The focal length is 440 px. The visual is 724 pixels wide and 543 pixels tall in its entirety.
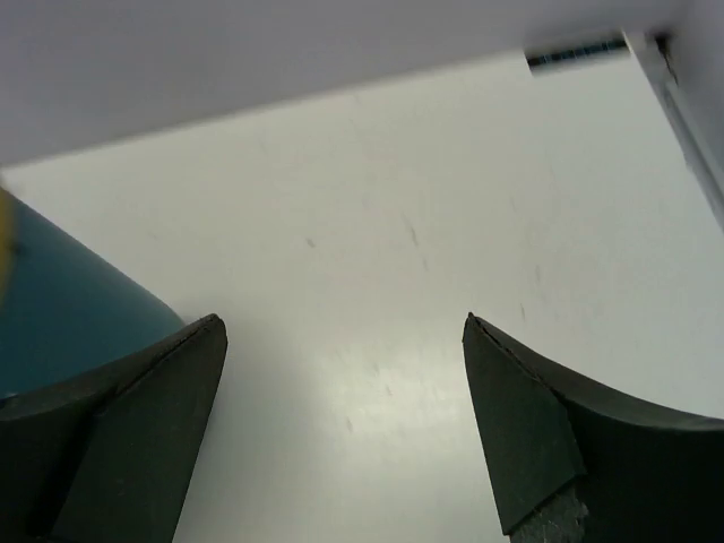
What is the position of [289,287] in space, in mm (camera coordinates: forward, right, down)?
(465, -77, 10)

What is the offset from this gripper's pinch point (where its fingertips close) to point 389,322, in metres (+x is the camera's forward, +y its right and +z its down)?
(0.276, 0.032, 0.026)

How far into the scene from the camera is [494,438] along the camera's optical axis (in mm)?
116

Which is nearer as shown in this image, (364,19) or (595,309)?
(595,309)

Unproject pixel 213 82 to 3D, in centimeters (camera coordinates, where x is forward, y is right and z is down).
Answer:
(54.1, -18.4, -24.2)

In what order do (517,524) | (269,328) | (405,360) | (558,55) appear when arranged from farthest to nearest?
(558,55) → (269,328) → (405,360) → (517,524)

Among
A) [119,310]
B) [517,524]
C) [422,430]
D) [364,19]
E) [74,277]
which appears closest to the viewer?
[517,524]

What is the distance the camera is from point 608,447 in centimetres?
6.2

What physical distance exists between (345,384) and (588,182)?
31.3 cm

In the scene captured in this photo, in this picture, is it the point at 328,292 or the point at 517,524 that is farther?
the point at 328,292

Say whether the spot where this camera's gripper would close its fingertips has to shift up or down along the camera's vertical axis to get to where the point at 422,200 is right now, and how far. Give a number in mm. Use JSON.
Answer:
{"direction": "up", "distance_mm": 100}

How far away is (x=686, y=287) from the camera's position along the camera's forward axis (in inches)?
15.01

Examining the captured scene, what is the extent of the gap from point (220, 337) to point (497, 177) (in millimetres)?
395

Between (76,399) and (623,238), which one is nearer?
(76,399)

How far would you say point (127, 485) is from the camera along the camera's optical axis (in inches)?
3.48

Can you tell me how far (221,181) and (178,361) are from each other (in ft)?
1.56

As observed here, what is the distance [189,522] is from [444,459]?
0.759ft

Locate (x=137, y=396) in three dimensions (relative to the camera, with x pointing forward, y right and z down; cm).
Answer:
(9.2, -4.7, 2.5)

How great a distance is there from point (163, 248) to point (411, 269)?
297 millimetres

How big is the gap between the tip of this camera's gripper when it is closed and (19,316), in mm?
190

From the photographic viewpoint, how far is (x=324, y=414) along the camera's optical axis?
1.321 ft

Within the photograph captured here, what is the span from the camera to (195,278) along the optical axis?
1.627 ft

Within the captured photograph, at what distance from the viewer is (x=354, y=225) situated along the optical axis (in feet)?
1.57

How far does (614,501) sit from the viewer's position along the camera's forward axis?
6.2cm

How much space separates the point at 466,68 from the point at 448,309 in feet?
1.03

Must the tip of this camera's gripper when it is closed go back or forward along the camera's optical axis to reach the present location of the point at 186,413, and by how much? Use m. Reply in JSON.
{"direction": "back", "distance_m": 0.033}

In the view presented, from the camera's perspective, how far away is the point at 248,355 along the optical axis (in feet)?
1.45
